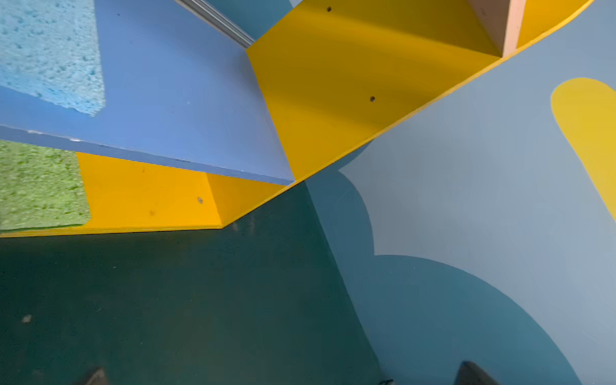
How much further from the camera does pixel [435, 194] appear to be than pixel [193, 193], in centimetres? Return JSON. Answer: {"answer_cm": 31.9}
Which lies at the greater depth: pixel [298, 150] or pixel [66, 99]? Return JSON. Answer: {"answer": "pixel [298, 150]"}
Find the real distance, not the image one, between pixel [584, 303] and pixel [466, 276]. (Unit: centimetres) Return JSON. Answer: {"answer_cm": 19.0}
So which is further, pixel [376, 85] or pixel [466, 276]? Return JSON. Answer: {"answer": "pixel [466, 276]"}
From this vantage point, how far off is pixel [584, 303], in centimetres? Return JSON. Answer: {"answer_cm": 66.5}
